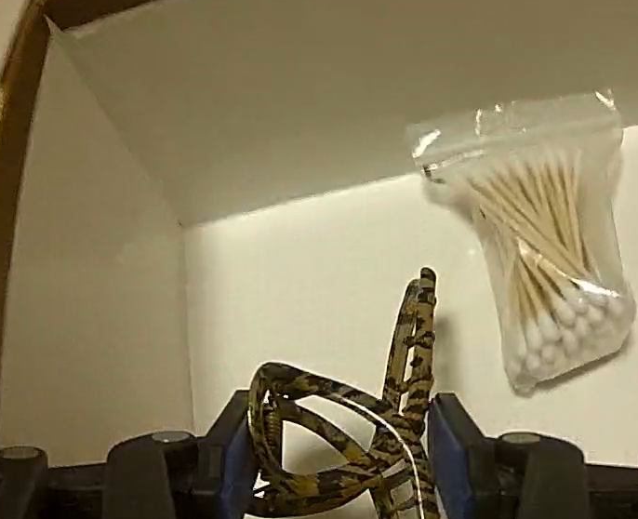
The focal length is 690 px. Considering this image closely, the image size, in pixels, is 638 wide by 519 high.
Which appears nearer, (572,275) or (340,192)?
(572,275)

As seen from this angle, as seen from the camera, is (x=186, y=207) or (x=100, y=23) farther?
(x=186, y=207)

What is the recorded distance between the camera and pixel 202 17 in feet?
0.592

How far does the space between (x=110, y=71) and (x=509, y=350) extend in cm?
14.7

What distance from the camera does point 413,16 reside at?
19.0cm

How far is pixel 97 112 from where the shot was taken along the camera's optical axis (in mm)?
198

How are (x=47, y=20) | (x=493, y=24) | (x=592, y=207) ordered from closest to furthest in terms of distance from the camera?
(x=47, y=20) < (x=493, y=24) < (x=592, y=207)

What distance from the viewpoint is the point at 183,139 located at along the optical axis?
22.2cm

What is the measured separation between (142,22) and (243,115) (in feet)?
0.163

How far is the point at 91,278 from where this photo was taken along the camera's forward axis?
17.5 centimetres

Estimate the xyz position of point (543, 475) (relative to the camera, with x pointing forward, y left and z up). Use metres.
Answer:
(0.091, -0.031, -0.031)

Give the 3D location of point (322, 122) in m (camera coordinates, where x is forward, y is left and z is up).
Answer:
(0.224, -0.001, 0.045)

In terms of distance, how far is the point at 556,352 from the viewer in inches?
7.81

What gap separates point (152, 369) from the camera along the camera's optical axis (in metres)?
0.202

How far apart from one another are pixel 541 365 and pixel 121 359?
0.401 feet

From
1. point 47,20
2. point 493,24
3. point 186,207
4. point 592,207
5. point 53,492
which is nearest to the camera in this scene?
point 53,492

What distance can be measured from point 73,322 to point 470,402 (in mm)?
123

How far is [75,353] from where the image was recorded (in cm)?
15.8

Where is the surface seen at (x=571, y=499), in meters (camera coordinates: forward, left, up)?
(0.083, -0.033, -0.032)

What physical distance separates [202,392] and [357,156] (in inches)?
3.85

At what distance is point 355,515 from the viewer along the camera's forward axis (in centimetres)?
20.2

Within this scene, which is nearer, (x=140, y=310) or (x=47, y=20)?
(x=47, y=20)

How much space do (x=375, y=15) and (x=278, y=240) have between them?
0.096 m
